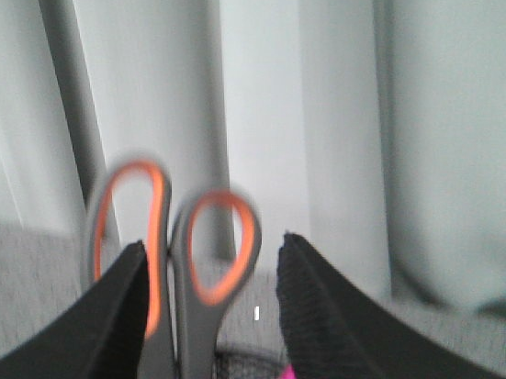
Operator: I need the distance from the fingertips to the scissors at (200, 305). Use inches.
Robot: 3.0 in
